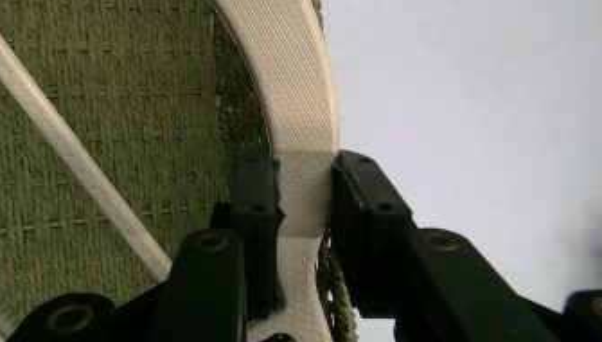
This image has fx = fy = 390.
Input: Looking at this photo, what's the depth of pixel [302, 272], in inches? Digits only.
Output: 3.9
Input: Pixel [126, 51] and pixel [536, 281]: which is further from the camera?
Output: pixel [536, 281]
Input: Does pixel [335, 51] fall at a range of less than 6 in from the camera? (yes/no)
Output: No
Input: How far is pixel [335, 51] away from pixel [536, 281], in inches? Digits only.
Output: 12.9
